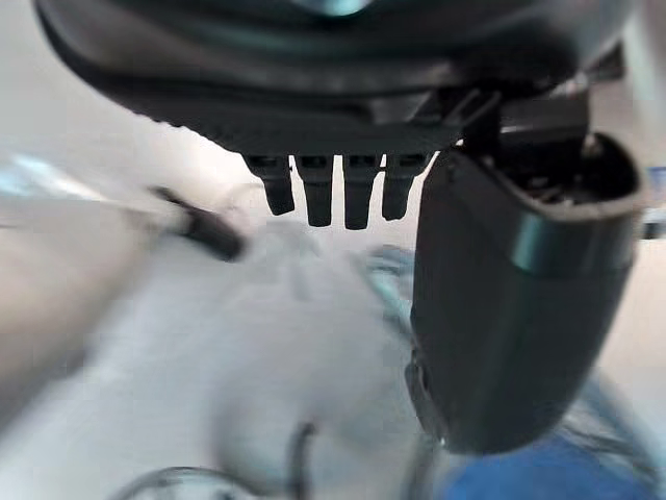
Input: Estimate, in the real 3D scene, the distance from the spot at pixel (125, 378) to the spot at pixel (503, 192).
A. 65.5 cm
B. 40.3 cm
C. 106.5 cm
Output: A
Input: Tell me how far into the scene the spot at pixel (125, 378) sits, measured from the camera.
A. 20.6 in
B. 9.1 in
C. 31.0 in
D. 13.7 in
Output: A
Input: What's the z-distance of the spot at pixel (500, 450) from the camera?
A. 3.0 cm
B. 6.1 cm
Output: B
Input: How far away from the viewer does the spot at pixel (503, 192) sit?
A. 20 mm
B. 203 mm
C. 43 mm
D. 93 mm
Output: C
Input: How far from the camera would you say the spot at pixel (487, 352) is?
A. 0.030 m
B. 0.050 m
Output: B
